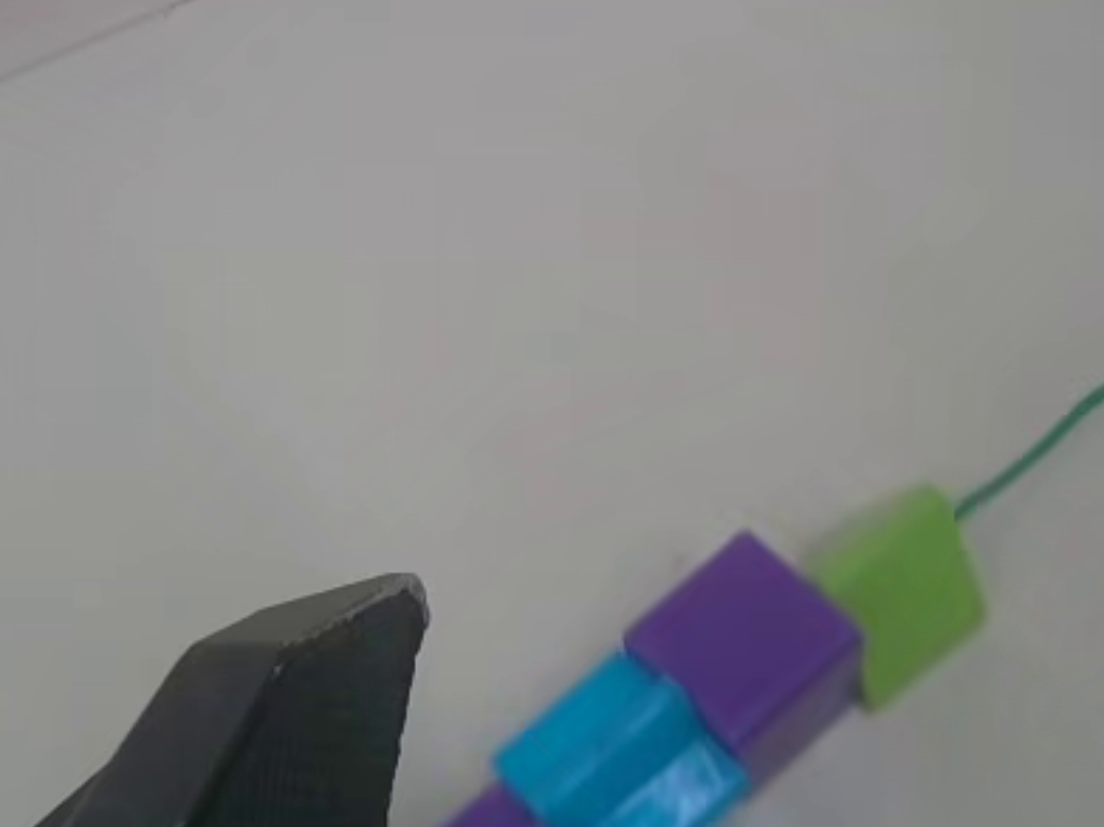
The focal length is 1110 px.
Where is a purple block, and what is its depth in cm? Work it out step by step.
Location: (758, 647)
Edge pixels: (687, 583), (825, 724)
Size in pixels = sqrt((825 - 687)^2 + (724 - 583)^2) = 197 px
Physical size: about 3.3 cm
Depth = focal length * physical size / size in pixels = 1110 * 3.3 / 197 = 18.6 cm
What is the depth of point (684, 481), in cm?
22.4
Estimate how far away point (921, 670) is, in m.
0.20
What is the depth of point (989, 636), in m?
0.20
